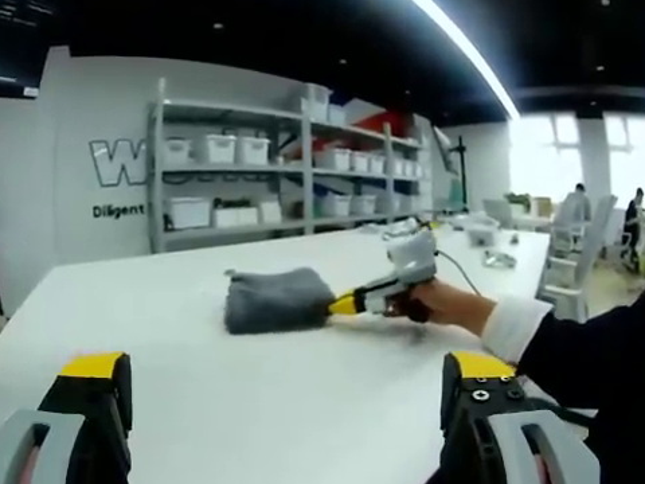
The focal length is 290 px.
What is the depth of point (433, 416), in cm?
22.1
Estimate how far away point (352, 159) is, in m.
3.445
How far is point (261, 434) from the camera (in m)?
0.225
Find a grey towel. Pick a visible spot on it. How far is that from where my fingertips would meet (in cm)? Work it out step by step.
Where the fingertips would meet: pixel (276, 343), depth ≈ 12.4 cm
Grey towel: pixel (290, 300), depth ≈ 47.3 cm
Ahead = object depth − fingertip depth = 47.3 − 12.4 = 34.9 cm
Right of the fingertips ≈ 1.7 cm
Down from the fingertips ≈ 6.4 cm
Straight-line distance = √(ahead² + right² + down²) = √(34.9² + 1.7² + 6.4²) = 35.5 cm
